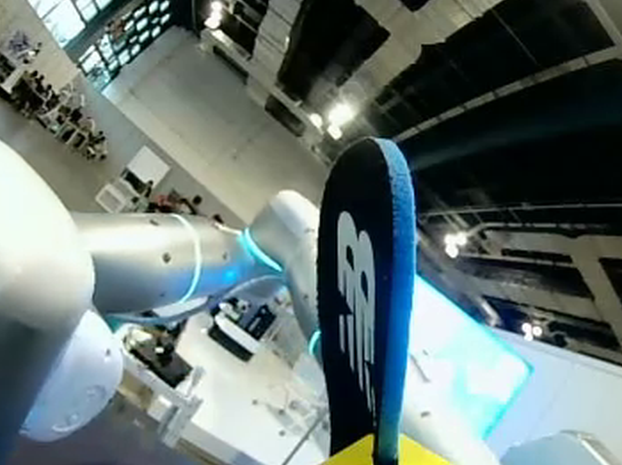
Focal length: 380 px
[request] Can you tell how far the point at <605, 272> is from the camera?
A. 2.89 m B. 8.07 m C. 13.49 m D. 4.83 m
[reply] D. 4.83 m
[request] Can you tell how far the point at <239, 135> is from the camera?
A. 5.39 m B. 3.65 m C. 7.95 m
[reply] C. 7.95 m
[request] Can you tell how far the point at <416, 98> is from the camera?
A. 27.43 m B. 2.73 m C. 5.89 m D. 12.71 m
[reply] C. 5.89 m
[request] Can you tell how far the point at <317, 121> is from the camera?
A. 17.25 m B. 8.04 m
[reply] B. 8.04 m
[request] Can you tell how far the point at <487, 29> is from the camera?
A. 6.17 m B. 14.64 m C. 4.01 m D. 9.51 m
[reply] C. 4.01 m
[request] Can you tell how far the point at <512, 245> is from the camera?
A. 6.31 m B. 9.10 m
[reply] A. 6.31 m
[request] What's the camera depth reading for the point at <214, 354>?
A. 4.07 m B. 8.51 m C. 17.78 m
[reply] A. 4.07 m
